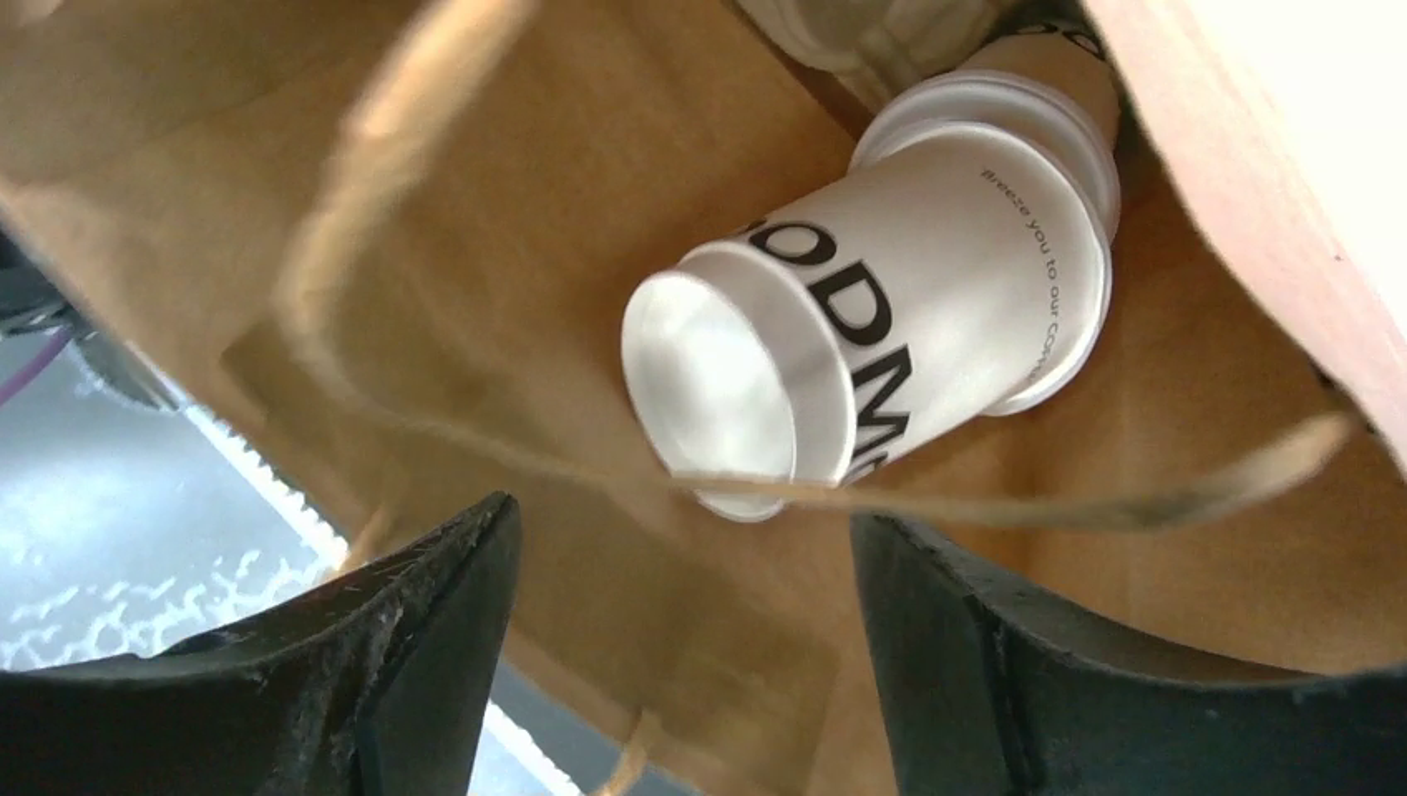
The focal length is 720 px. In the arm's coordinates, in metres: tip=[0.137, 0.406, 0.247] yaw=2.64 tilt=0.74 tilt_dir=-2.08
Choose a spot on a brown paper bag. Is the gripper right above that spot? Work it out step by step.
Brown paper bag: at (647, 131)
Spot straight below the gripper: (686, 476)
Error right in the picture ≈ -0.011 m
Error up in the picture ≈ 0.090 m
Picture right, in the arm's axes = (cos(yaw), sin(yaw)) = (cos(2.64), sin(2.64)) = (-0.877, 0.481)
Picture up, in the arm's axes = (-sin(yaw), cos(yaw)) = (-0.481, -0.877)
Move = error right · picture right + error up · picture up = -0.011 · (-0.877, 0.481) + 0.090 · (-0.481, -0.877) = (-0.034, -0.084) m
New position = tip + move = (0.137, 0.406) + (-0.034, -0.084) = (0.103, 0.322) m
Distance to move = √((-0.034)² + (-0.084)²) = 0.091 m
Lined up (within 0.02 m)? 0.091 ≥ 0.02, so no
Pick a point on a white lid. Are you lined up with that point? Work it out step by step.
White lid: at (730, 349)
Spot straight below the gripper: (686, 476)
Error right in the picture ≈ 0.009 m
Error up in the picture ≈ 0.031 m
Picture right, in the arm's axes = (cos(yaw), sin(yaw)) = (cos(2.64), sin(2.64)) = (-0.877, 0.481)
Picture up, in the arm's axes = (-sin(yaw), cos(yaw)) = (-0.481, -0.877)
Move = error right · picture right + error up · picture up = 0.009 · (-0.877, 0.481) + 0.031 · (-0.481, -0.877) = (-0.023, -0.023) m
New position = tip + move = (0.137, 0.406) + (-0.023, -0.023) = (0.114, 0.383) m
Distance to move = √((-0.023)² + (-0.023)²) = 0.033 m
Lined up (within 0.02 m)? 0.033 ≥ 0.02, so no
